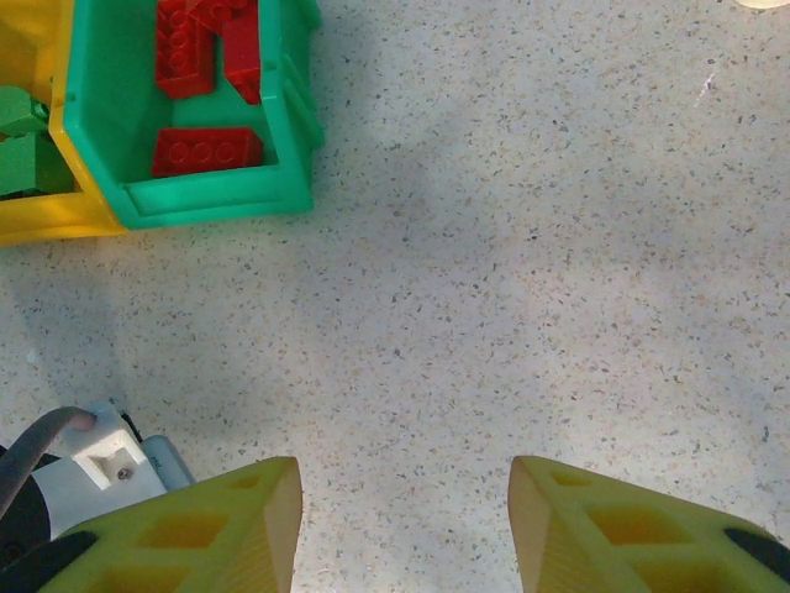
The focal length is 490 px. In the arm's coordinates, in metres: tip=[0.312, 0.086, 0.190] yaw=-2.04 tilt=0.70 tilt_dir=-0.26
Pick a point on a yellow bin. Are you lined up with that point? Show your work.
Yellow bin: at (33, 25)
Going straight down, the gripper lands at: (459, 434)
Offset right in the picture ≈ -0.298 m
Offset up in the picture ≈ 0.293 m
Picture right, in the arm's axes = (cos(yaw), sin(yaw)) = (cos(-2.04), sin(-2.04)) = (-0.452, -0.892)
Picture up, in the arm's axes = (-sin(yaw), cos(yaw)) = (0.892, -0.452)
Move = offset right × picture right + offset up × picture up = -0.298 × (-0.452, -0.892) + 0.293 × (0.892, -0.452) = (0.396, 0.133) m
New position = tip + move = (0.312, 0.086) + (0.396, 0.133) = (0.708, 0.219) m
Length of the move = √(0.396² + 0.133²) = 0.418 m
Lined up (within 0.02 m)? 0.418 ≥ 0.02, so no
